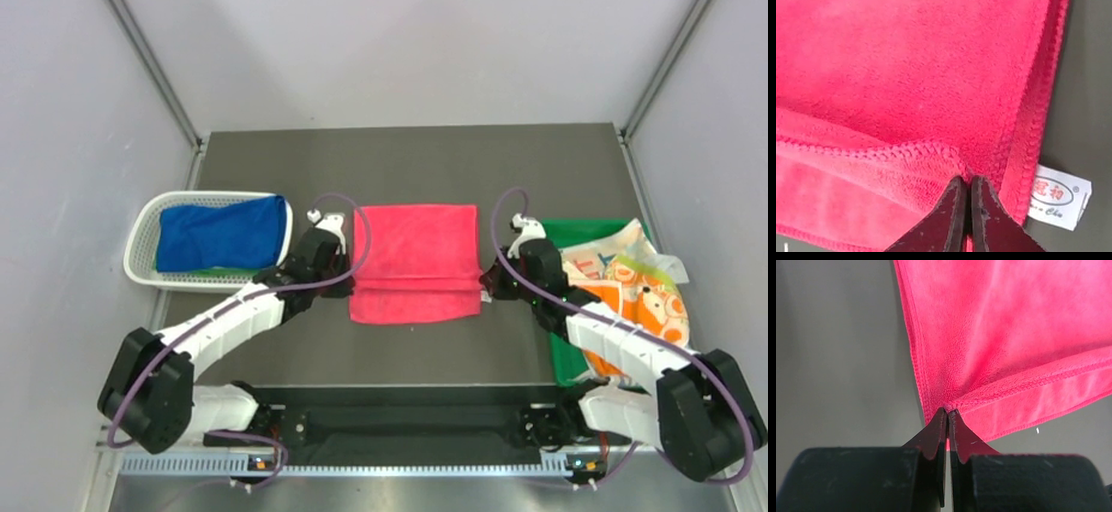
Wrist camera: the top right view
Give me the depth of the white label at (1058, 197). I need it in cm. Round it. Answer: 20 centimeters.
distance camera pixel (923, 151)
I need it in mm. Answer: 152 millimeters.
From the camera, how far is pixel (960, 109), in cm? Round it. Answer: 21 centimeters.
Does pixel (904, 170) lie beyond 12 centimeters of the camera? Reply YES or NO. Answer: YES.
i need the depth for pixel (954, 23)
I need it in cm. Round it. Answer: 22 centimeters.
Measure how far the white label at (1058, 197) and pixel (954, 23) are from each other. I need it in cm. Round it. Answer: 10 centimeters.
